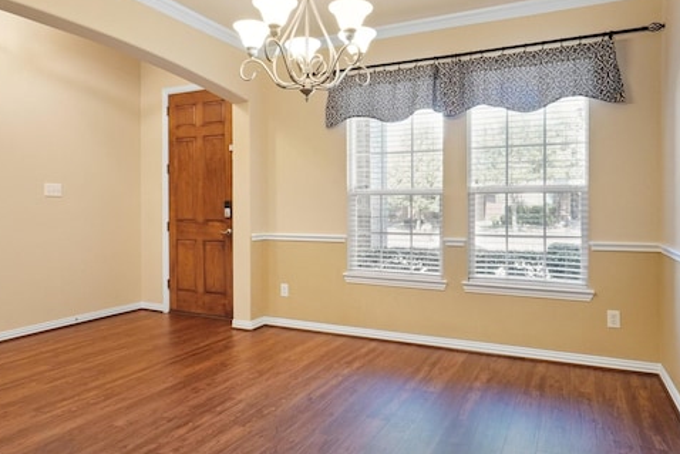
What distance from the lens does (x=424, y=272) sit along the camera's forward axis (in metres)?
4.08

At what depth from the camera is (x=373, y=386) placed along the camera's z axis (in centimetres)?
316

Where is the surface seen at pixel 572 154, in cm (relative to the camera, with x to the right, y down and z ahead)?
(170, -53, 356)

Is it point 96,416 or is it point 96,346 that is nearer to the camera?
point 96,416

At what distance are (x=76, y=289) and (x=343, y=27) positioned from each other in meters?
3.99

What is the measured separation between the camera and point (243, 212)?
14.8ft

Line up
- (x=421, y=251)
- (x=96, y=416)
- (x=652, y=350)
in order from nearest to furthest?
(x=96, y=416) < (x=652, y=350) < (x=421, y=251)

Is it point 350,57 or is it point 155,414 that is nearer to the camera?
point 155,414

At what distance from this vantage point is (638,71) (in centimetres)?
337

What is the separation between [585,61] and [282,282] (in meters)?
3.14

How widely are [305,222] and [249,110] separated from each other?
1182mm

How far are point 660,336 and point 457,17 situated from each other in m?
2.76

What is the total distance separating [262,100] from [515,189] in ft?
8.16

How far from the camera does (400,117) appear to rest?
157 inches

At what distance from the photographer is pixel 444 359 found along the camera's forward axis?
3721 millimetres

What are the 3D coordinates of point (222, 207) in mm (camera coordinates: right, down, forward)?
(-1245, -213, 4994)

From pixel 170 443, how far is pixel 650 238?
3306 mm

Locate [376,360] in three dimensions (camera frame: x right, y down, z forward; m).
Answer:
(0.27, 1.01, 3.68)

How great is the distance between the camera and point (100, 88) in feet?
16.3

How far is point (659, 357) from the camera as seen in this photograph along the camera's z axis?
339 centimetres

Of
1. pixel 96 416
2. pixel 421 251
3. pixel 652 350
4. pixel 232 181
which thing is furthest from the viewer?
pixel 232 181

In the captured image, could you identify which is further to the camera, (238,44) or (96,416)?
(238,44)

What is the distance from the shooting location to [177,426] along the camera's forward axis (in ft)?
8.35
